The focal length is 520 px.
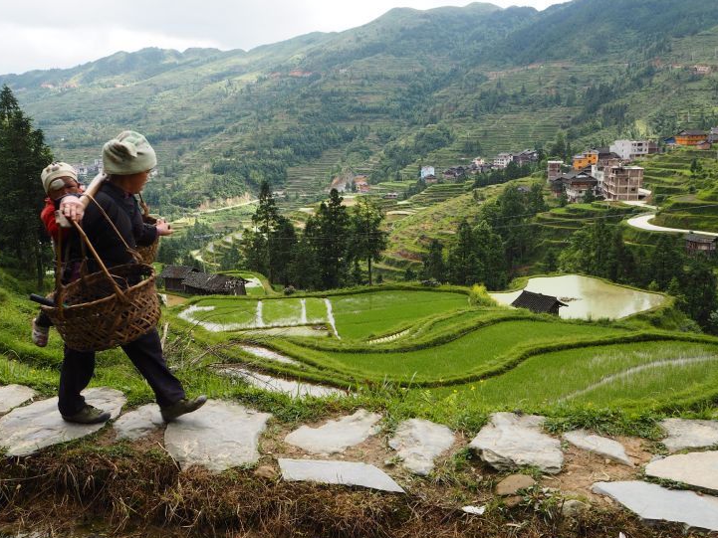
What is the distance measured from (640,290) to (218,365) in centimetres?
3041

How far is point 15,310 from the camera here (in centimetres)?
1002

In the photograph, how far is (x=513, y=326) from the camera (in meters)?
16.8

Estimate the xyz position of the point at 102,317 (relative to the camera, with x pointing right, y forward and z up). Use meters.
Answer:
(-1.37, 2.85, -0.26)

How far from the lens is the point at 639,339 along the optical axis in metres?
14.6

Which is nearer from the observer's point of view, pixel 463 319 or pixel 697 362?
pixel 697 362

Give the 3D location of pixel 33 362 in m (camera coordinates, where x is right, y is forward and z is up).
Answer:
(-3.81, 6.28, -1.10)

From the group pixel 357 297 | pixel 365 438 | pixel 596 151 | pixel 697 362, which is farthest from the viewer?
pixel 596 151

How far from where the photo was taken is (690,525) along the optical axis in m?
2.13

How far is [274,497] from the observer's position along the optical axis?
8.13ft

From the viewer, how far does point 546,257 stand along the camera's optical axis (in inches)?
2001

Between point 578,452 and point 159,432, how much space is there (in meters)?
2.44

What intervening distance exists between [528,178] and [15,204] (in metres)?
70.2

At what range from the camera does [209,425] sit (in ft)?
10.6

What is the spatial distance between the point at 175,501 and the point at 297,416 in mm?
1022

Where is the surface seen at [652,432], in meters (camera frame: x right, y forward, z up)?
(1.79, 3.11, -1.00)

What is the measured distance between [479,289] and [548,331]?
1142 cm

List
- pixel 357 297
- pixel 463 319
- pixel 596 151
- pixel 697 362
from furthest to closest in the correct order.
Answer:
pixel 596 151
pixel 357 297
pixel 463 319
pixel 697 362

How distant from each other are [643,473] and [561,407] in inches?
35.6

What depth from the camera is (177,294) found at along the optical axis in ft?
110

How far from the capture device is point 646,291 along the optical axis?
97.0ft

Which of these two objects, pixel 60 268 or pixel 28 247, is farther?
pixel 28 247
